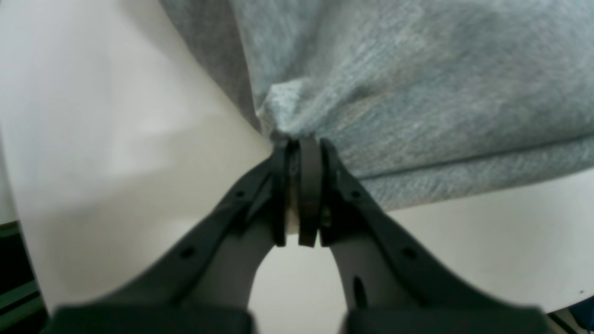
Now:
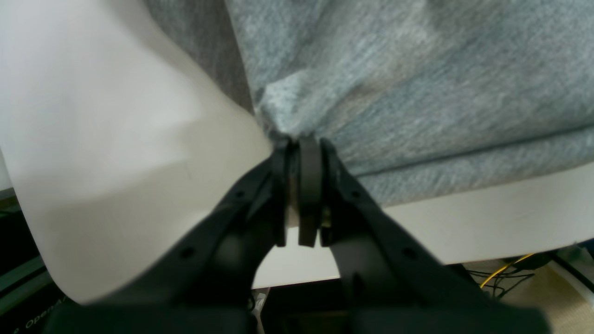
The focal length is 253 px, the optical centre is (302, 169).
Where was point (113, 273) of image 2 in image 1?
hidden
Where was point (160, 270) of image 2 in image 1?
on the gripper
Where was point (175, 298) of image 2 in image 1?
on the gripper
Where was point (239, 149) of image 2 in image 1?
hidden
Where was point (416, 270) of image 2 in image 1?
on the gripper
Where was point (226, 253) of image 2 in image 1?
on the gripper
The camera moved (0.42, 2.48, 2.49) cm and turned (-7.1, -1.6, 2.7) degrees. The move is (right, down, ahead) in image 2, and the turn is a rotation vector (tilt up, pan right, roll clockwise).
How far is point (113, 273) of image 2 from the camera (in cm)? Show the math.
In image 1: hidden, so can't triangulate
Estimated depth ≈ 24.1 cm
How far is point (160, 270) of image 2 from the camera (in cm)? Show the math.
In image 1: it moves with the camera, so can't triangulate
Estimated depth ≈ 5.7 cm
